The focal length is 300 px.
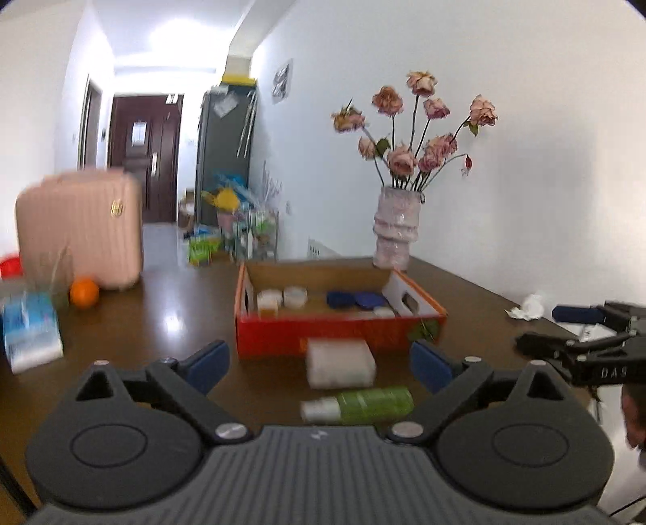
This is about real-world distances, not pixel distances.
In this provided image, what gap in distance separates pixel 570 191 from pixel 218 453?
0.844 m

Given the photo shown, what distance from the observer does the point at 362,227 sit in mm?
1403

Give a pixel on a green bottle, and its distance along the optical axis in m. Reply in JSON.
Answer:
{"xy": [359, 404], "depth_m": 0.313}

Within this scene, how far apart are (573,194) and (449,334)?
1.616 feet

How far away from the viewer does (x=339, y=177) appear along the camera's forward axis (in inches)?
60.85

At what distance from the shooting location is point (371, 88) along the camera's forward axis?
1223 millimetres

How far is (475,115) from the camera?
0.614 meters

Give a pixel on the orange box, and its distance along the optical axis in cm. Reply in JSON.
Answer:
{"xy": [339, 327], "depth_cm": 41.7}

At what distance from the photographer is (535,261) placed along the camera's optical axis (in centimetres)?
66.2

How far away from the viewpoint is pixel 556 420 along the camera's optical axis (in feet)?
0.163

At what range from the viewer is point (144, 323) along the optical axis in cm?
45.3

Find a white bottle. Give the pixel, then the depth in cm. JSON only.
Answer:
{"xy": [341, 362], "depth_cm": 37.0}

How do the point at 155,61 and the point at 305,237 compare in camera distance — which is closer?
the point at 305,237

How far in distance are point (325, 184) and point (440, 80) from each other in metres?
0.929

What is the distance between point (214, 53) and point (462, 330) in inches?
179.03

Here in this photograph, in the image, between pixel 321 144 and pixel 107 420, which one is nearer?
pixel 107 420

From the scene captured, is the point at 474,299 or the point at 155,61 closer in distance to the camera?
the point at 474,299

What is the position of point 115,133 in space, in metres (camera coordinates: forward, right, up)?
(3.513, -3.193, 2.091)

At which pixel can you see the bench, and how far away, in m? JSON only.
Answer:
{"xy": [162, 319], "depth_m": 0.476}

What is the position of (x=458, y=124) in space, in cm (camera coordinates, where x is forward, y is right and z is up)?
(83.5, 45.1, 47.4)

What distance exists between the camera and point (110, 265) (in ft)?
1.697
